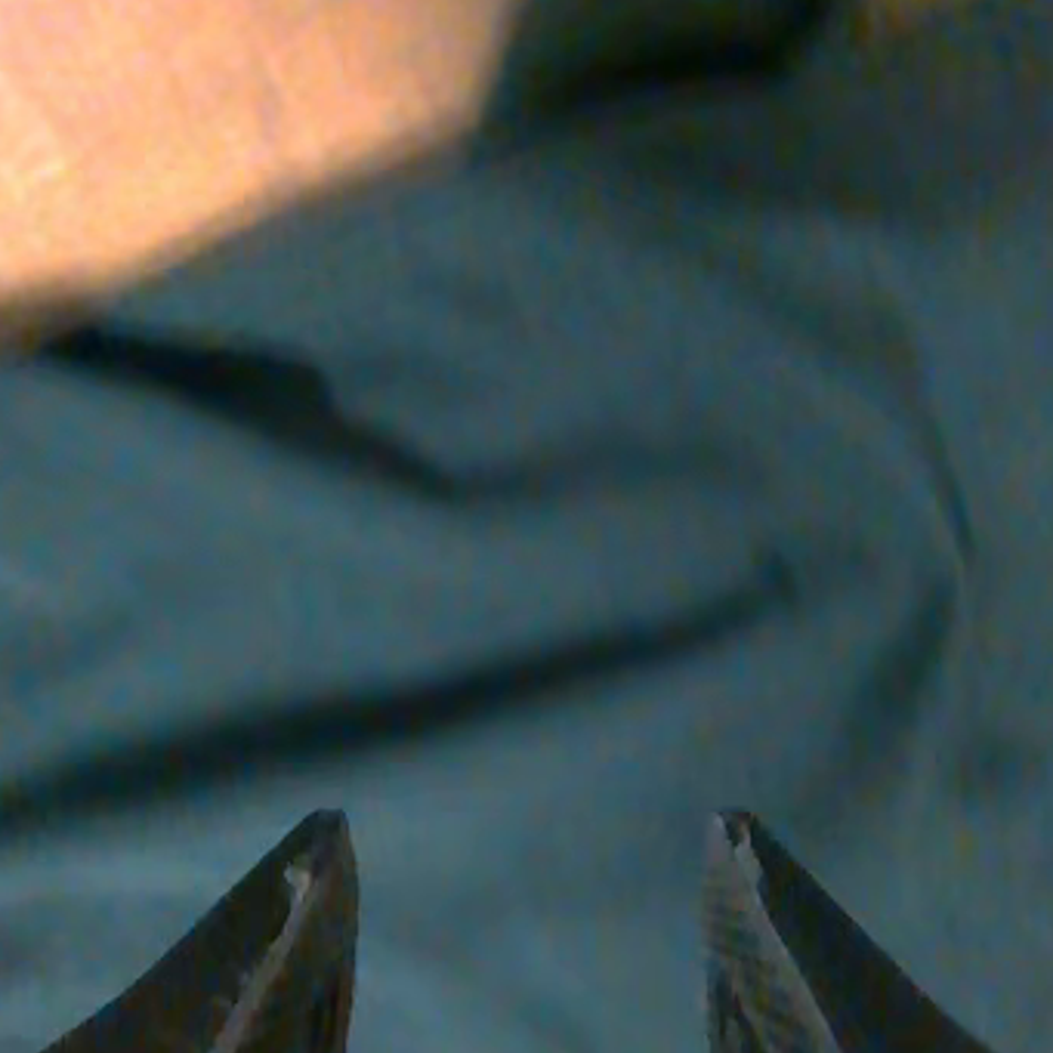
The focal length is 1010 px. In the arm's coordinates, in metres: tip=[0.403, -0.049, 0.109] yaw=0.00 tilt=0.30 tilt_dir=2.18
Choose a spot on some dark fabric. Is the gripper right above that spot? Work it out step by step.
Dark fabric: pixel (625, 492)
Spot straight below the gripper: (632, 588)
Error right in the picture ≈ -0.002 m
Error up in the picture ≈ 0.020 m
Picture right, in the arm's axes = (cos(yaw), sin(yaw)) = (cos(0.00), sin(0.00)) = (1.000, 0.000)
Picture up, in the arm's axes = (-sin(yaw), cos(yaw)) = (0.000, 1.000)
Move = error right × picture right + error up × picture up = -0.002 × (1.000, 0.000) + 0.020 × (0.000, 1.000) = (-0.002, 0.020) m
Target = tip + move = (0.403, -0.049) + (-0.002, 0.020) = (0.401, -0.029) m
Distance to move = √((-0.002)² + 0.020²) = 0.02010 m
Lined up (within 0.02 m)? 0.02010 ≥ 0.02, so no
